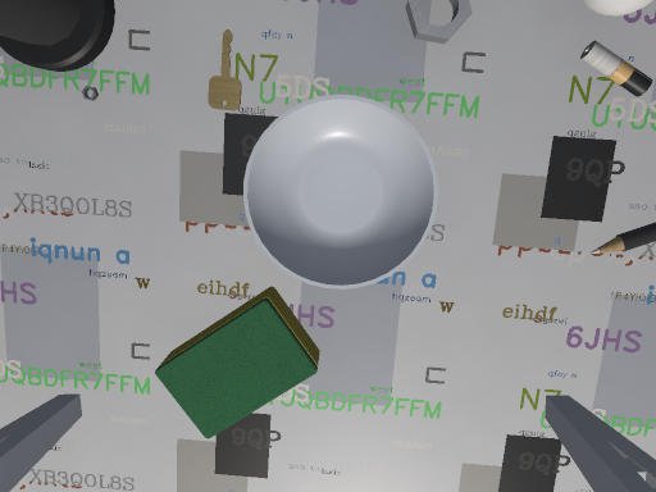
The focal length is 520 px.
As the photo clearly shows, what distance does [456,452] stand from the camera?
44.4 cm

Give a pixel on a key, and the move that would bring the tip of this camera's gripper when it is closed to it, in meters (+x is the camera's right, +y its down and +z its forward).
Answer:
[224,81], offset (-0.072, -0.154, 0.281)

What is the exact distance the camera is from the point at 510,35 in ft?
1.228

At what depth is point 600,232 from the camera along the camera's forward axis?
401 mm

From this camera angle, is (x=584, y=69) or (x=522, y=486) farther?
(x=522, y=486)

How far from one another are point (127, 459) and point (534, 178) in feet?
1.360

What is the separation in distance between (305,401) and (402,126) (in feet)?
0.785

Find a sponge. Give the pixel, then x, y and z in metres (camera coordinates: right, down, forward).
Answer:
[240, 363], at (-0.066, 0.089, 0.394)

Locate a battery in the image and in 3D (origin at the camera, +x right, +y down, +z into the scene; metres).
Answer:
(616, 68), at (0.201, -0.124, 0.363)

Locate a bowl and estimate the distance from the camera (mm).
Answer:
[340, 191], 398 mm

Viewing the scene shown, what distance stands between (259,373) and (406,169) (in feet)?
0.619

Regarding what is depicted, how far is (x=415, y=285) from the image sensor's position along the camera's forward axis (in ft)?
1.361

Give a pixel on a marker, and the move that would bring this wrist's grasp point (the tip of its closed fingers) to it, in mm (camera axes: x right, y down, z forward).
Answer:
(629, 240), offset (229, -36, 284)

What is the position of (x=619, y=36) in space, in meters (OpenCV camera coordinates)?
(0.208, -0.150, 0.372)

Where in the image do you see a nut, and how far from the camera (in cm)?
[437,32], 35.7 cm

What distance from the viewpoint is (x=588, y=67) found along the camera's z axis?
377 mm

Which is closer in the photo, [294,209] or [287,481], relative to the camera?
[294,209]

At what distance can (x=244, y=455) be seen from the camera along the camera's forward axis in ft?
1.484

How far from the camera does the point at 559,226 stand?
0.401 metres

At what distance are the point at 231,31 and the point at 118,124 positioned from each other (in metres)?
0.112

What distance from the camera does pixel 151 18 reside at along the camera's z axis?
0.382m

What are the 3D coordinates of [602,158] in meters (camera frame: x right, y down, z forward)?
(0.205, -0.066, 0.389)
